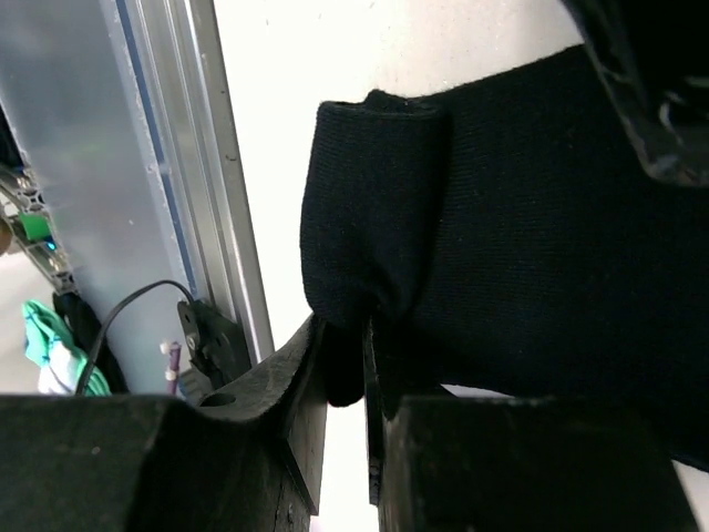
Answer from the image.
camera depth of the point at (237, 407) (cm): 7
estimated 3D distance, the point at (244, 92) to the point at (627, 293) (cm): 15
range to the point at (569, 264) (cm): 10
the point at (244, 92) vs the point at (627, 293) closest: point at (627, 293)
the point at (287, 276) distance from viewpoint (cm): 20
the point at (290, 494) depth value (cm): 7
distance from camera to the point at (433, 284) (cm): 12
